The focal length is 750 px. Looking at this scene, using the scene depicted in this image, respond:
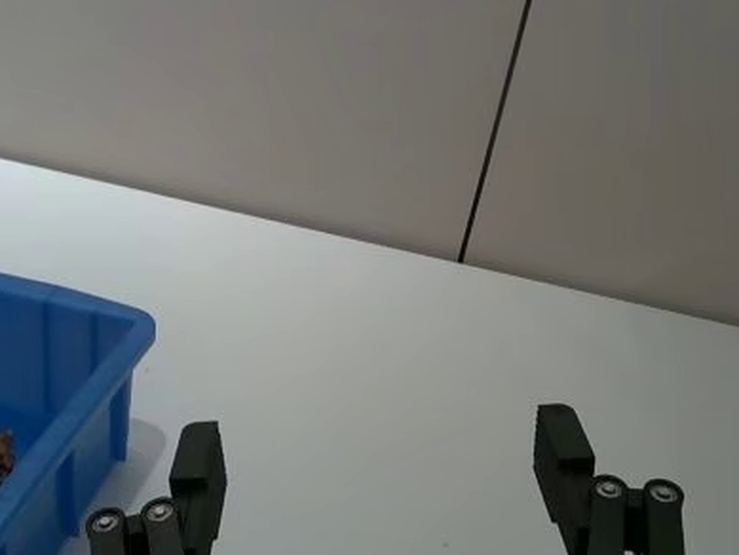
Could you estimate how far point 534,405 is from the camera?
1.473ft

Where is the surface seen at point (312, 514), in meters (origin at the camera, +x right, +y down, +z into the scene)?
(-0.026, 0.108, 0.347)

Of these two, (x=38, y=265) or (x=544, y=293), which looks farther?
(x=544, y=293)

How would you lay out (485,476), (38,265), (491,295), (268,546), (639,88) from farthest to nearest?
(491,295)
(639,88)
(38,265)
(485,476)
(268,546)

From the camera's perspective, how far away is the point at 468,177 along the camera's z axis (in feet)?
1.864

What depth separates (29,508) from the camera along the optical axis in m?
0.263

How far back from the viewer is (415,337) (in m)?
0.492

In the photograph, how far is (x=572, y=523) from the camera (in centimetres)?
14.7

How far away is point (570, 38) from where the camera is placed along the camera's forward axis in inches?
20.08

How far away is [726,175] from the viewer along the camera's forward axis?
53.6 centimetres

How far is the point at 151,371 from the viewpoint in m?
0.414

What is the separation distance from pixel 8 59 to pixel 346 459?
0.427 m

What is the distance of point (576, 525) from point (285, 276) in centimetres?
39.7

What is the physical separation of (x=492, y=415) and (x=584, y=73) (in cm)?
25.0

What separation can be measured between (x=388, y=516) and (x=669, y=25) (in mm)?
368

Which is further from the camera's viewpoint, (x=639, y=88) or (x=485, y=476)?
(x=639, y=88)

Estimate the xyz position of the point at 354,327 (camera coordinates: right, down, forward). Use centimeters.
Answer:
(-1.0, 3.2, 48.8)

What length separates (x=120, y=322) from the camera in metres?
0.332

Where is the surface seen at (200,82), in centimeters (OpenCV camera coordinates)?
(-12.9, -14.9, 56.4)

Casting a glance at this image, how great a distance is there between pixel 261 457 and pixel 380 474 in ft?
0.197

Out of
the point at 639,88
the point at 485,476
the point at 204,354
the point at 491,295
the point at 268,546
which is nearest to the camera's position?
the point at 268,546

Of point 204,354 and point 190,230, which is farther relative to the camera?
point 190,230

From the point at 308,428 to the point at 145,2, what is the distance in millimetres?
344
